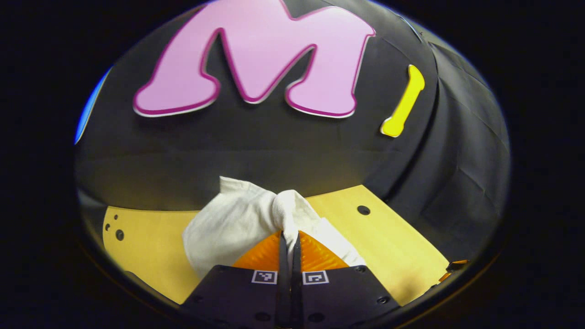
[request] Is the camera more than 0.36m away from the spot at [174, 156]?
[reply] no
